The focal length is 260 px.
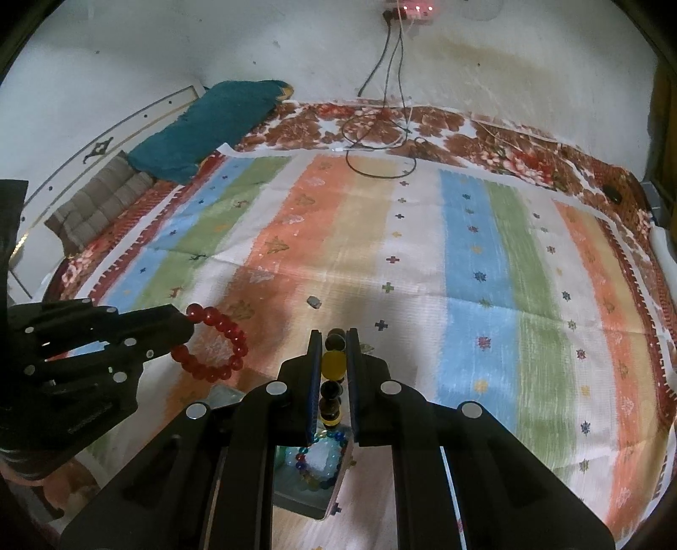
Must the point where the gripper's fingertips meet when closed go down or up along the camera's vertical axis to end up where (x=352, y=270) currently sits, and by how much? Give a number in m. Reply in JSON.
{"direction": "up", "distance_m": 0.046}

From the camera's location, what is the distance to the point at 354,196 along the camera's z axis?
1.650 feet

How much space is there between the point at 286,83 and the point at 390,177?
0.71 meters

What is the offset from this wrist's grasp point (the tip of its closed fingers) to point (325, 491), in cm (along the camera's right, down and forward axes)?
(-1.4, 17.8, 6.5)

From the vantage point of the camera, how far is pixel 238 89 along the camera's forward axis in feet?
2.52

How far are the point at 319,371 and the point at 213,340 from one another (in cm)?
27.1

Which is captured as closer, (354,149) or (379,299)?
(379,299)

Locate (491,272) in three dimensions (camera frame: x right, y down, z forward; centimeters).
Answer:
(24.4, -0.7, 36.3)

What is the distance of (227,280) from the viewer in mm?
380

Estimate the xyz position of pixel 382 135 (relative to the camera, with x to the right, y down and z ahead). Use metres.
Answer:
(0.135, -0.424, 0.690)

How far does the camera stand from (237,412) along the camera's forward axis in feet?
0.22

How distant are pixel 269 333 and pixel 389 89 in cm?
90.6

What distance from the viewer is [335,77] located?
0.77m

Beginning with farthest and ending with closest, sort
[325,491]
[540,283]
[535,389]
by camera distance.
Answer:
[540,283], [535,389], [325,491]

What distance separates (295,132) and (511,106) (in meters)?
0.78

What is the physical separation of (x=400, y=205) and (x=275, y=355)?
1.153 feet

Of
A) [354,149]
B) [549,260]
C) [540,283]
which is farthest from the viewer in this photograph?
[354,149]

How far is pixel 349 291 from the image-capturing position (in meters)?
0.36

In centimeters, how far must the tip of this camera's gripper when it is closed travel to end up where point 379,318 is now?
20.7

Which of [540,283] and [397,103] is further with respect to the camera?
[397,103]

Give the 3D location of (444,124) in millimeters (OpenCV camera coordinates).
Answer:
(349, -496, 692)

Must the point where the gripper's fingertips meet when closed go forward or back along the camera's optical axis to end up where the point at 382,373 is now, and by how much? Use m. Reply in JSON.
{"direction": "back", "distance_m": 0.039}

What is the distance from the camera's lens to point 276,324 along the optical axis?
331 millimetres

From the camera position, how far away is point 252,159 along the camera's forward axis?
665 mm

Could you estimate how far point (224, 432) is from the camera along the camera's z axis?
0.06m

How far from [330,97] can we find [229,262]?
0.81m
